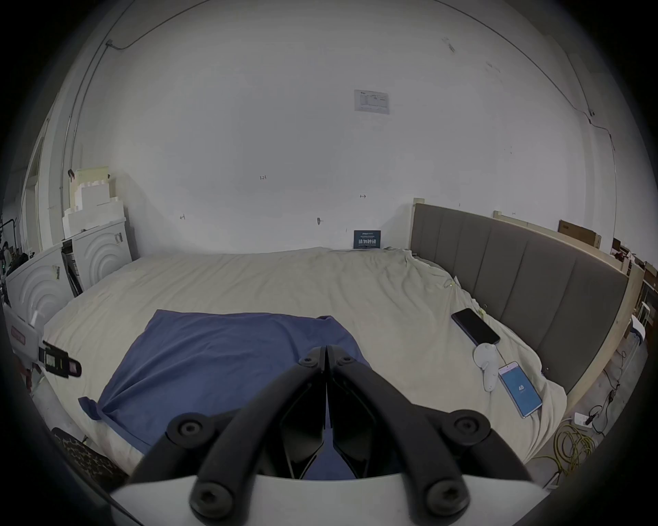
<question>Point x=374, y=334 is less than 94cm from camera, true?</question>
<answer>yep</answer>
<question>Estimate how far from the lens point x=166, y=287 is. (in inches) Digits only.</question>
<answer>26.2</answer>
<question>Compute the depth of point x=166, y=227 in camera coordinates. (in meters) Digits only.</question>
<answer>1.125</answer>
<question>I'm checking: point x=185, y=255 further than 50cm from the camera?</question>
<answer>yep</answer>
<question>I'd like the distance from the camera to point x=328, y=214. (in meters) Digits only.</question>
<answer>1.180</answer>
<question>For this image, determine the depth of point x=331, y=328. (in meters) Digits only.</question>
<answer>0.472</answer>
